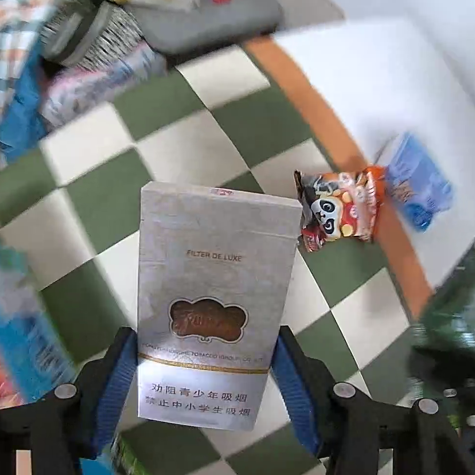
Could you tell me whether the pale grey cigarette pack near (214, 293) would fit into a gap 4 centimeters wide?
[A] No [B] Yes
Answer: A
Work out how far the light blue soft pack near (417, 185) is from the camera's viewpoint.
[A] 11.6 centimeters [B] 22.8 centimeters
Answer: B
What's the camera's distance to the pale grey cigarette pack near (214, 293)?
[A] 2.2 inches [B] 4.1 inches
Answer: B
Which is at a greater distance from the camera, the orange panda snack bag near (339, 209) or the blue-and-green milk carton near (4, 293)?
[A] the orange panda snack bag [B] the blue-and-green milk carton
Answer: A
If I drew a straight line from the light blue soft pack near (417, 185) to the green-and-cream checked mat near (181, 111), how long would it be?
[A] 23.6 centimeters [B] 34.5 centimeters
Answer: A
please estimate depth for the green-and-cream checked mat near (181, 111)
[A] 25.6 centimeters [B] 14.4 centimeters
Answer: A
